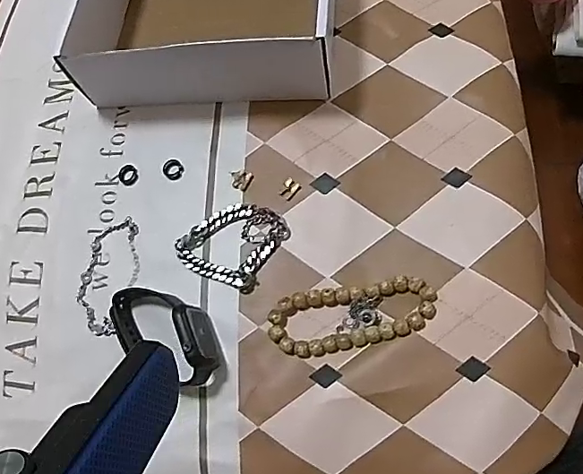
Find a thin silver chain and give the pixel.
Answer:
(108, 265)

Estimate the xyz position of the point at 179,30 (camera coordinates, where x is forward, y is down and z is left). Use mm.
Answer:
(398, -153, 91)

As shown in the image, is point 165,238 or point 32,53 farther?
point 32,53

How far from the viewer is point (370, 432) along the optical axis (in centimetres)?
29.4

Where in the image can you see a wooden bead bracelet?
[355,319]

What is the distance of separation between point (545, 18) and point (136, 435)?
824mm

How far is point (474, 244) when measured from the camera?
313mm

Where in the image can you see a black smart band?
(171,332)

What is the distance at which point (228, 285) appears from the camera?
337 millimetres

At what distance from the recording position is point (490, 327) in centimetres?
29.4

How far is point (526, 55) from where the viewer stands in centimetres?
82.1

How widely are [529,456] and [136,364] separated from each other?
25.6 centimetres

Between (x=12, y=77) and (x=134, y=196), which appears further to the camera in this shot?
(x=12, y=77)

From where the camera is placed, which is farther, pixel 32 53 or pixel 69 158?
pixel 32 53

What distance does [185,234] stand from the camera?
0.35 metres

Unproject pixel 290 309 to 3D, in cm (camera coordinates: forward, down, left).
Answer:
(32.5, 4.3, 0.1)

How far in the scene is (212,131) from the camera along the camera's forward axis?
369 mm

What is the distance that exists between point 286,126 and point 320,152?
0.100 feet

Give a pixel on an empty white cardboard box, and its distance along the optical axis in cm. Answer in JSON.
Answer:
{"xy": [207, 10], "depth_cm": 40.0}

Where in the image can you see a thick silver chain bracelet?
[234,247]

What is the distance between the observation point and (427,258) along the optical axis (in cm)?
31.9

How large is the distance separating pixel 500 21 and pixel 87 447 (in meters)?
0.40
